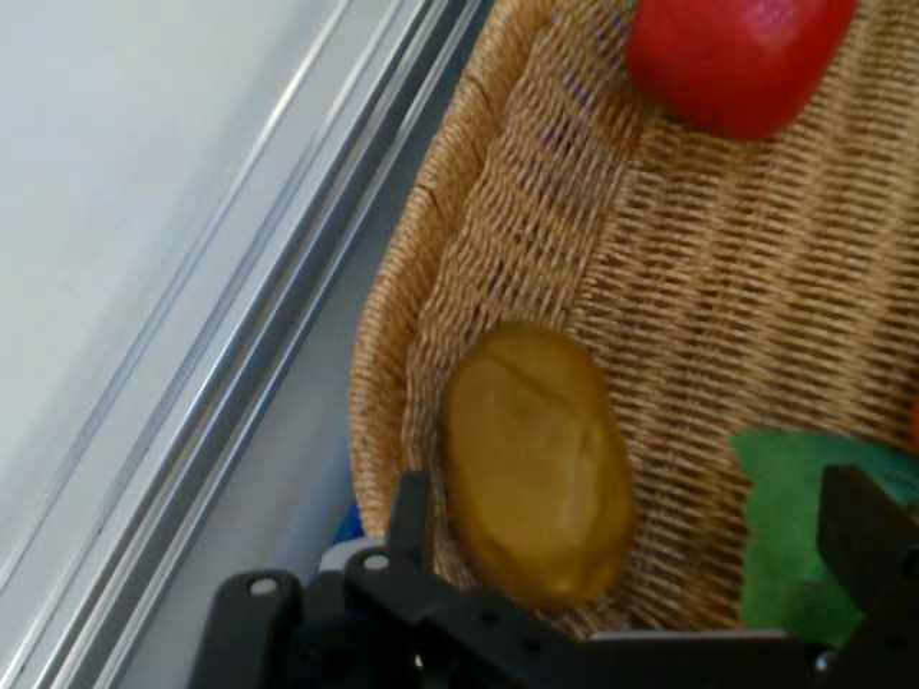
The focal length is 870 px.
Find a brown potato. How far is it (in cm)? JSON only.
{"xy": [537, 460], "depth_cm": 24.8}
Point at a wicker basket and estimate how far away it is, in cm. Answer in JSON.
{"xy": [675, 289], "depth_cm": 31.6}
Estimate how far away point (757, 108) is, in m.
0.29
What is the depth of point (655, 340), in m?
0.31
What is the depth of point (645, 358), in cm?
31.1
